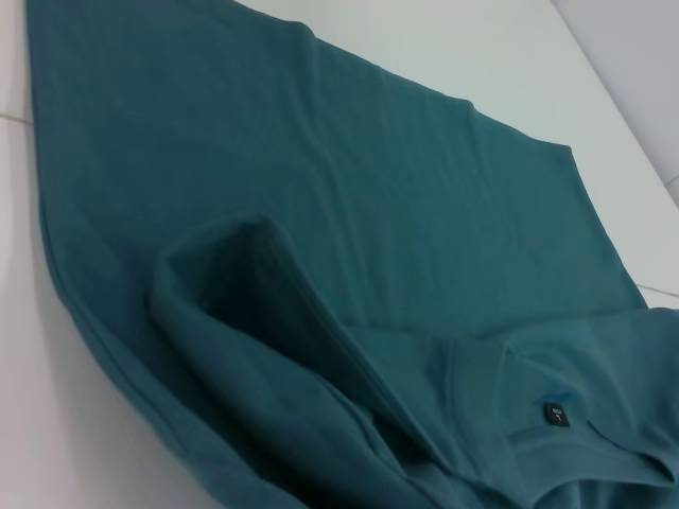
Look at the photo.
Give me the range from the camera to the spot at (138, 173). (Unit: cm) A rough figure will do. Write numbers in words.
Thirty-one centimetres.

What is the depth value of the spot at (546, 139) (cm)? A rough figure will do. Write numbers in words.
Sixty-eight centimetres.

How far away from the viewer does the spot at (164, 210) sit (cm)? A rough figure will do. Write numbers in words.
Thirty-one centimetres.

how far between the spot at (67, 458) and the spot at (546, 139)
(Unit: cm) A rough figure will do. Write numbers in words.
Fifty-nine centimetres.

Compare the spot at (482, 57) with the spot at (107, 450): which one is closer to the camera?
The spot at (107, 450).

In this picture, how far from the camera is the spot at (244, 42) (cm)? A rough figure will do. Write numbers in words.
Forty-three centimetres.

